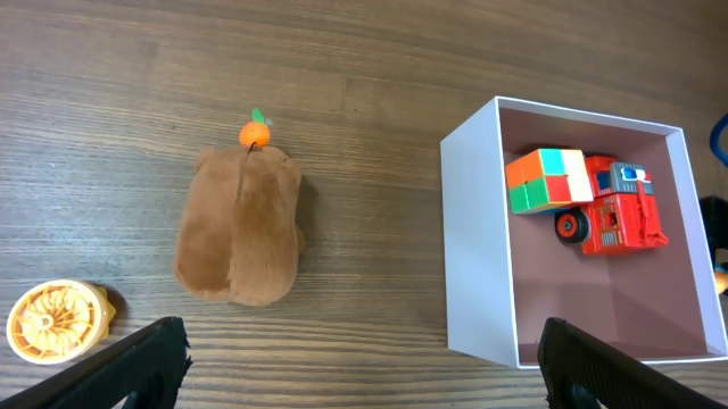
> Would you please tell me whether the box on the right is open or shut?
It is open.
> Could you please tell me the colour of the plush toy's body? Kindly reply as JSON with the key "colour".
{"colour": "brown"}
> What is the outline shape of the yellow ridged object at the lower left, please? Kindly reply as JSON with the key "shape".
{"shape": "round"}
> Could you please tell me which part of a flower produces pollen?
The anther
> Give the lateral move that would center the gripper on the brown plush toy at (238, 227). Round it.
Left 0.07 m.
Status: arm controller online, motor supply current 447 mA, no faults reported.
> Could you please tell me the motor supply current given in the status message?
447 mA
